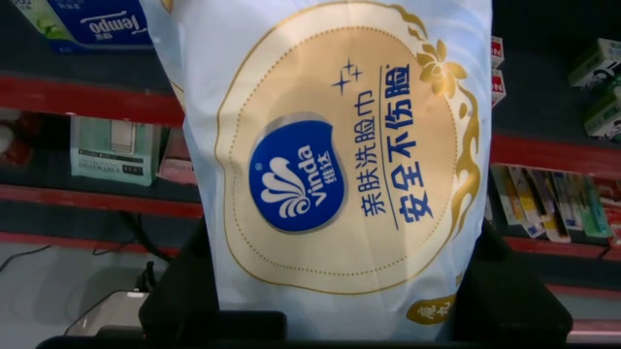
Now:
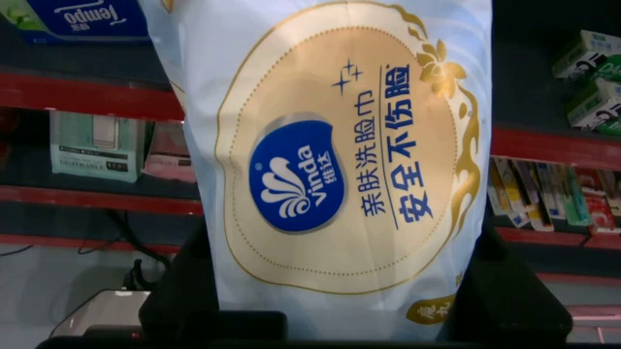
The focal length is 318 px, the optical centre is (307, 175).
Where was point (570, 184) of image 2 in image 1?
[587, 194]
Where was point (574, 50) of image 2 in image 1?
[592, 59]
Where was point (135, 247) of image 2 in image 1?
[147, 249]
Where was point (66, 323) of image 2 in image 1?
[80, 323]
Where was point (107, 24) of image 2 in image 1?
[129, 33]
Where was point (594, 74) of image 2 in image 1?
[612, 82]
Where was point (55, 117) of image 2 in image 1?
[76, 122]
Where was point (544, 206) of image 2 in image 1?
[560, 217]
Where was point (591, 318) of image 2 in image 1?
[609, 333]
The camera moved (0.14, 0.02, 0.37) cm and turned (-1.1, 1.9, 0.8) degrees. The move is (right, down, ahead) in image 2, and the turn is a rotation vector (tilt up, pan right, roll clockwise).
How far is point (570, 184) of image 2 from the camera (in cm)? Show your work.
In image 1: (587, 194)
Lens distortion: small
Corrected for the turn = (587, 194) rotated by (1.1, -1.9, -0.8) degrees = (569, 184)
Parallax in x = 569 - 570 = -1 px, too small to triangulate
Depth by eye ~ 83.3 cm
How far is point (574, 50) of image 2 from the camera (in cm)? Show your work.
In image 1: (592, 59)
Lens distortion: small
Corrected for the turn = (592, 59) rotated by (1.1, -1.9, -0.8) degrees = (574, 52)
Parallax in y = 52 - 50 = 2 px, too small to triangulate
Depth by eye ~ 39.9 cm
